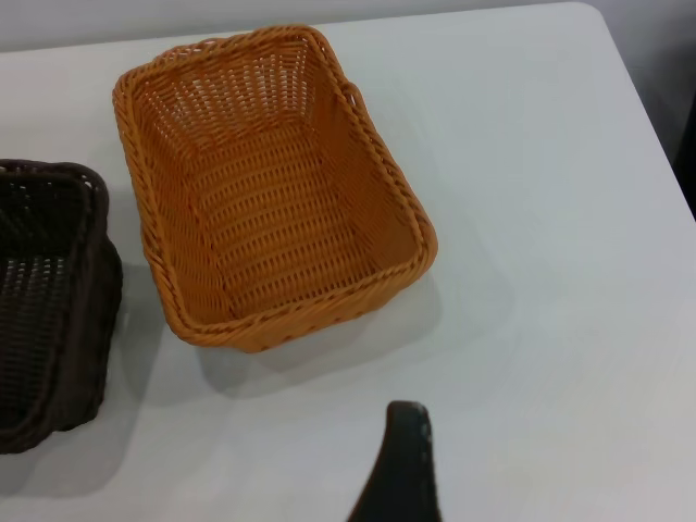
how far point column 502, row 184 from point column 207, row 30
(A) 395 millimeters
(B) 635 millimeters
A
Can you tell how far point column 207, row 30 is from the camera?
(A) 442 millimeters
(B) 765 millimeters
B
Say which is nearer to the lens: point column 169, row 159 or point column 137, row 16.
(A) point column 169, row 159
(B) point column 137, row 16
A
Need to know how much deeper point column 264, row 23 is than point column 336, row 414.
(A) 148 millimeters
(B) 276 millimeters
B
